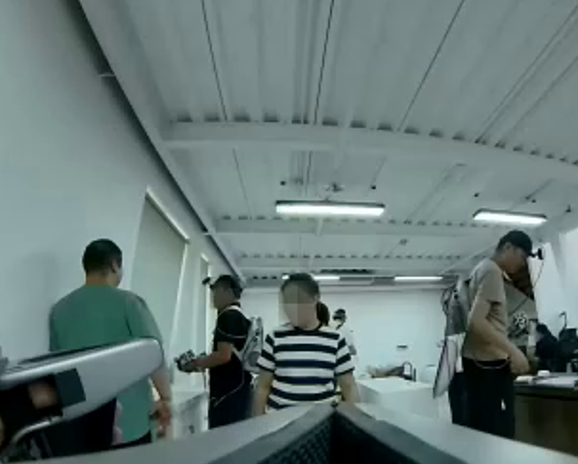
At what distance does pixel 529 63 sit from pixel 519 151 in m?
1.104

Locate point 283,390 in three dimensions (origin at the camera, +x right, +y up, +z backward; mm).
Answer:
(-42, -741, -1237)

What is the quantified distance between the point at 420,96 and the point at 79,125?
90.00 inches

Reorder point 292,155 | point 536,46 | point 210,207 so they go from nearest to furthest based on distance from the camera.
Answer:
point 536,46 → point 292,155 → point 210,207

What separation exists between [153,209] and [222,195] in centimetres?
81.9

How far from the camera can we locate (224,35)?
1604 mm

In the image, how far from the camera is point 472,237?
13.455ft

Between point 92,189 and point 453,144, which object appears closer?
point 92,189

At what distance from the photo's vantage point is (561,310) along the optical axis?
3424 millimetres

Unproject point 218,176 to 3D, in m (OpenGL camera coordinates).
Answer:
(-0.751, 0.587, -3.041)

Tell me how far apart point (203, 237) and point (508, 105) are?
156.09 inches

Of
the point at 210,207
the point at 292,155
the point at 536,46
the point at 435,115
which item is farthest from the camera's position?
the point at 210,207

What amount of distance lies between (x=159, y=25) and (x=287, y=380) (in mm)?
2115

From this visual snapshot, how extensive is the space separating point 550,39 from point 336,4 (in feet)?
4.636

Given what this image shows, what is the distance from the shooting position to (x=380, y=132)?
7.429ft

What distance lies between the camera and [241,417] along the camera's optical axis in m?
1.873

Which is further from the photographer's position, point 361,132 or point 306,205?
point 306,205

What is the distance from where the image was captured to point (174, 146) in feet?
7.492

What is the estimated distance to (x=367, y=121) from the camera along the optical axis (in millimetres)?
2222

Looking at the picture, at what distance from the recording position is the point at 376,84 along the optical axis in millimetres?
1876

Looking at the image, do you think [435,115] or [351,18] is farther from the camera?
[435,115]

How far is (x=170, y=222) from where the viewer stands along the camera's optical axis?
10.678 feet

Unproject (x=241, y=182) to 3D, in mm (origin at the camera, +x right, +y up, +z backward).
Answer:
(-523, 541, -3141)
